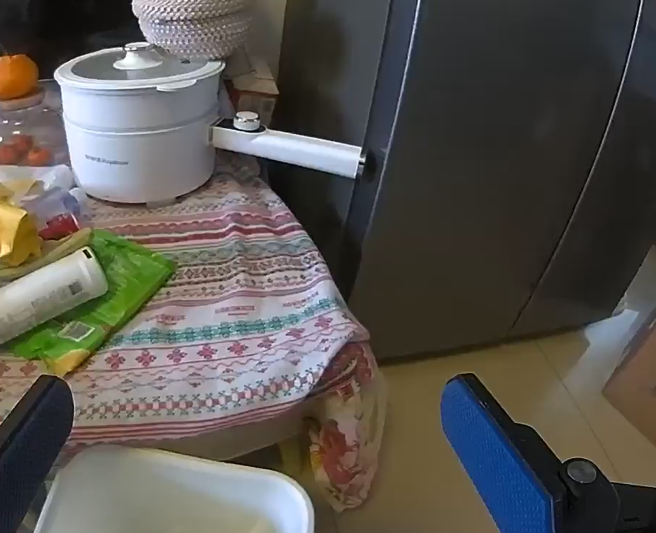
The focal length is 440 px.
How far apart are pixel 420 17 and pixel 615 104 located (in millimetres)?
409

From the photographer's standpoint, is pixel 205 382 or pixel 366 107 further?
pixel 366 107

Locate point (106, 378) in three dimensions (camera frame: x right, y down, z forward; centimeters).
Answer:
(-18.8, 10.0, 34.1)

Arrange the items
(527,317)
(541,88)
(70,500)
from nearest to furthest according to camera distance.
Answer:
(70,500) < (541,88) < (527,317)

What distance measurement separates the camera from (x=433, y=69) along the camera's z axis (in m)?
0.466

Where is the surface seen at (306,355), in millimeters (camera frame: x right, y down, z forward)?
(-18, 79, 390)

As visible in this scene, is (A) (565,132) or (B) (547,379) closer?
(A) (565,132)

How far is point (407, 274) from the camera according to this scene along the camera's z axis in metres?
0.662

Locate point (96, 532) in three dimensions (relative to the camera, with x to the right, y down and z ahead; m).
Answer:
(-0.228, 0.283, 0.354)

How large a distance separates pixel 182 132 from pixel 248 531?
484 mm

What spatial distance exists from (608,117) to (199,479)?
76.0 cm

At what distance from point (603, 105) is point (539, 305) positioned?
43.3 cm

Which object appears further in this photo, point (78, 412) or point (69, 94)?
point (69, 94)

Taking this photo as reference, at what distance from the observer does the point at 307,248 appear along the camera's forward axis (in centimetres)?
53.8

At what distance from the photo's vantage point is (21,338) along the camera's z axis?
1.119ft

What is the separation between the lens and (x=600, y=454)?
73.0 cm

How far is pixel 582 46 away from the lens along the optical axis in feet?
1.629

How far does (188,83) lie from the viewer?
1.514 ft

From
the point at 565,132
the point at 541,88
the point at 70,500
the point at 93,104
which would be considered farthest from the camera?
the point at 565,132

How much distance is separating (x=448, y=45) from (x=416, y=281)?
354 millimetres

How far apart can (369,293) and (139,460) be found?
1.355 ft

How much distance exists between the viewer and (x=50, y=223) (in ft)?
1.218

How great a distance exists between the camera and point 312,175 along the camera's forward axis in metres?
0.781
